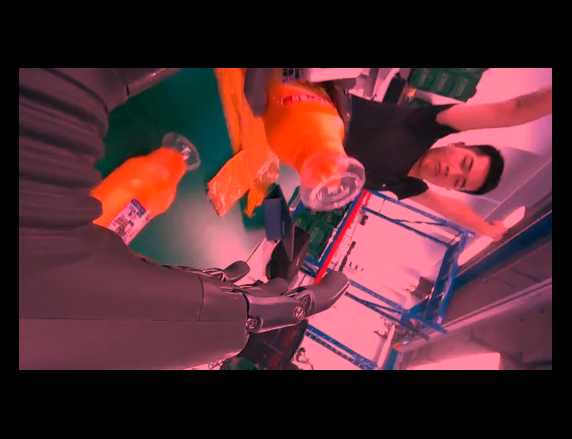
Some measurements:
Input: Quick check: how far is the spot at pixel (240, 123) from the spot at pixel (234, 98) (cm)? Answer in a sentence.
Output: In the real scene, the spot at pixel (240, 123) and the spot at pixel (234, 98) are separated by 6.0 centimetres, point to point.
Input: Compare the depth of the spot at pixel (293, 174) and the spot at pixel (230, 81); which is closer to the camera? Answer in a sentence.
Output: Out of the spot at pixel (293, 174) and the spot at pixel (230, 81), closest to the camera is the spot at pixel (230, 81).
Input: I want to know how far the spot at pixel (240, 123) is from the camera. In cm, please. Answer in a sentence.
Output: The photo places the spot at pixel (240, 123) at a depth of 55.9 centimetres.
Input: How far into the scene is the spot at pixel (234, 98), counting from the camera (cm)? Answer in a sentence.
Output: The depth at the spot at pixel (234, 98) is 50.7 centimetres.
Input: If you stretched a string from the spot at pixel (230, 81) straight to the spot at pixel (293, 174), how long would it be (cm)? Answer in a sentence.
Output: A straight line from the spot at pixel (230, 81) to the spot at pixel (293, 174) would be 51.8 centimetres long.
